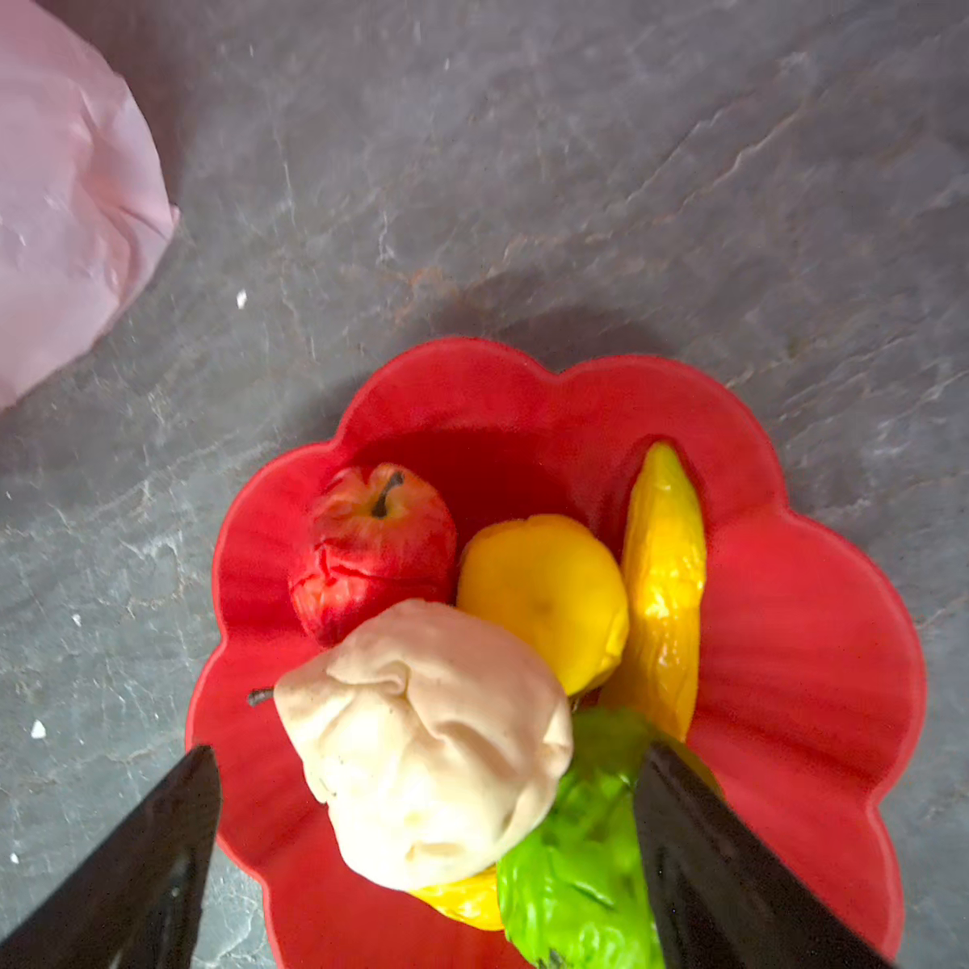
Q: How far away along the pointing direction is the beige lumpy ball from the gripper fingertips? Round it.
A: 0.03 m.
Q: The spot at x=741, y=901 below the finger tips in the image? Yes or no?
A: Yes.
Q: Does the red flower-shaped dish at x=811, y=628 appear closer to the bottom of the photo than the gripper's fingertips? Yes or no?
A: No.
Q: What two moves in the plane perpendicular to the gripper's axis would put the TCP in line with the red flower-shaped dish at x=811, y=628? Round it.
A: Right 0.14 m, down 0.04 m.
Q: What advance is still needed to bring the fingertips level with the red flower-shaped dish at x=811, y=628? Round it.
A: 0.08 m.
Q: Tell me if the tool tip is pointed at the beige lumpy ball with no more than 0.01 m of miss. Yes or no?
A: No.
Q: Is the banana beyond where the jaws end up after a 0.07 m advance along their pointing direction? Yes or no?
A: Yes.
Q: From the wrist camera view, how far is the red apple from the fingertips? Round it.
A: 0.09 m.
